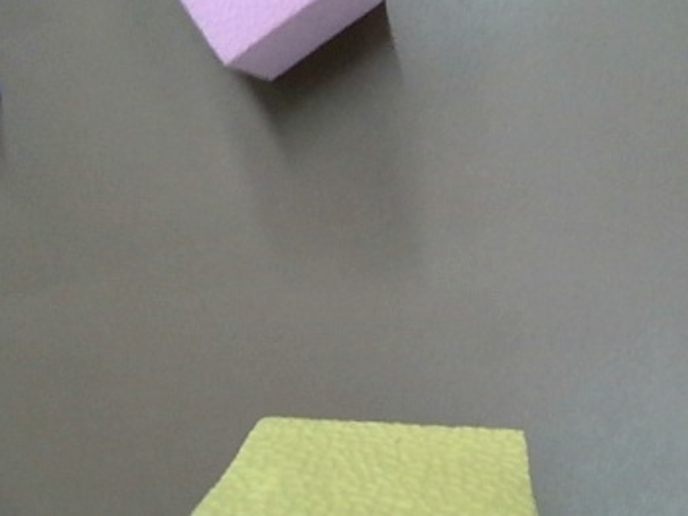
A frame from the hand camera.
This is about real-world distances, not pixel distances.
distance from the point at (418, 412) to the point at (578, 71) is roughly 16 cm
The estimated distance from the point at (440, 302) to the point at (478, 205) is 5 cm.
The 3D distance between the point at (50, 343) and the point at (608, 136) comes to 27 cm.
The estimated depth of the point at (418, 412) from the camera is 35 cm.
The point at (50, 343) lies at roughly 37 cm from the camera.
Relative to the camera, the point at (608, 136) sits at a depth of 31 cm.
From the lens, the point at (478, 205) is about 33 cm away.
